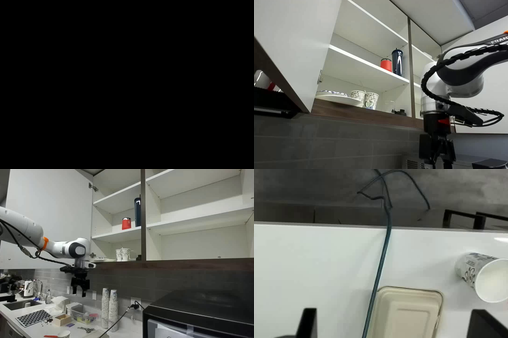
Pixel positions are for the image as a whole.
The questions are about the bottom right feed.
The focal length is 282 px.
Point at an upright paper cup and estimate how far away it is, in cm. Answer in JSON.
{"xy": [499, 280], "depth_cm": 53.6}
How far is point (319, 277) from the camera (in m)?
0.609
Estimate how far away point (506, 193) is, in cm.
142.4
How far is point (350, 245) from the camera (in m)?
0.589
